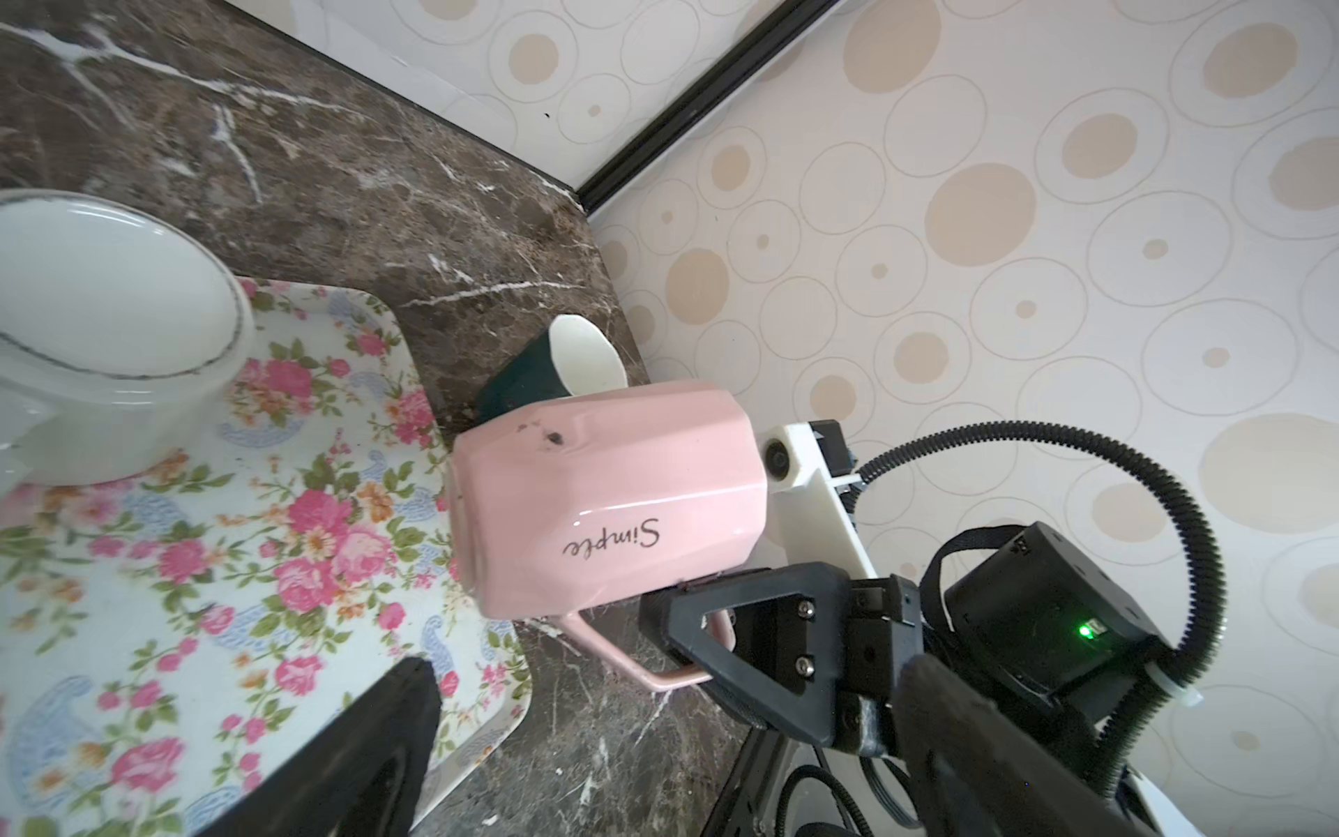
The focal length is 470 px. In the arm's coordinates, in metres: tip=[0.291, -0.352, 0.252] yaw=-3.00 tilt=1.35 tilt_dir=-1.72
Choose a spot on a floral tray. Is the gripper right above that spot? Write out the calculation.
Floral tray: at (216, 591)
Spot straight below the gripper: (217, 797)
Error right in the image ≈ -0.039 m
Error up in the image ≈ 0.070 m
Image right, in the arm's axes = (cos(yaw), sin(yaw)) = (cos(-3.00), sin(-3.00)) = (-0.990, -0.141)
Image up, in the arm's axes = (-sin(yaw), cos(yaw)) = (0.141, -0.990)
Move = error right * image right + error up * image up = -0.039 * (-0.990, -0.141) + 0.070 * (0.141, -0.990) = (0.048, -0.064) m
Target = tip + move = (0.291, -0.352) + (0.048, -0.064) = (0.339, -0.416) m
Distance to move = sqrt(0.048^2 + (-0.064)^2) = 0.080 m
Lined up (within 0.02 m)? 0.080 >= 0.02, so no
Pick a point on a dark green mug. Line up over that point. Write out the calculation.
Dark green mug: at (569, 361)
Spot straight below the gripper: (217, 797)
Error right in the image ≈ 0.053 m
Error up in the image ≈ 0.227 m
Image right, in the arm's axes = (cos(yaw), sin(yaw)) = (cos(-3.00), sin(-3.00)) = (-0.990, -0.141)
Image up, in the arm's axes = (-sin(yaw), cos(yaw)) = (0.141, -0.990)
Move = error right * image right + error up * image up = 0.053 * (-0.990, -0.141) + 0.227 * (0.141, -0.990) = (-0.020, -0.232) m
Target = tip + move = (0.291, -0.352) + (-0.020, -0.232) = (0.271, -0.584) m
Distance to move = sqrt((-0.020)^2 + (-0.232)^2) = 0.233 m
Lined up before the move (within 0.02 m)? 0.233 >= 0.02, so no
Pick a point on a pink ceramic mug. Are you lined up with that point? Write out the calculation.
Pink ceramic mug: at (611, 489)
Spot straight below the gripper: (217, 797)
Error right in the image ≈ 0.012 m
Error up in the image ≈ 0.065 m
Image right, in the arm's axes = (cos(yaw), sin(yaw)) = (cos(-3.00), sin(-3.00)) = (-0.990, -0.141)
Image up, in the arm's axes = (-sin(yaw), cos(yaw)) = (0.141, -0.990)
Move = error right * image right + error up * image up = 0.012 * (-0.990, -0.141) + 0.065 * (0.141, -0.990) = (-0.003, -0.066) m
Target = tip + move = (0.291, -0.352) + (-0.003, -0.066) = (0.288, -0.418) m
Distance to move = sqrt((-0.003)^2 + (-0.066)^2) = 0.066 m
Lined up (within 0.02 m)? 0.066 >= 0.02, so no
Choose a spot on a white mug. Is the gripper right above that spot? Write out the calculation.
White mug: at (127, 326)
Spot straight below the gripper: (217, 797)
Error right in the image ≈ -0.117 m
Error up in the image ≈ 0.114 m
Image right, in the arm's axes = (cos(yaw), sin(yaw)) = (cos(-3.00), sin(-3.00)) = (-0.990, -0.141)
Image up, in the arm's axes = (-sin(yaw), cos(yaw)) = (0.141, -0.990)
Move = error right * image right + error up * image up = -0.117 * (-0.990, -0.141) + 0.114 * (0.141, -0.990) = (0.132, -0.096) m
Target = tip + move = (0.291, -0.352) + (0.132, -0.096) = (0.423, -0.448) m
Distance to move = sqrt(0.132^2 + (-0.096)^2) = 0.163 m
Lined up (within 0.02 m)? 0.163 >= 0.02, so no
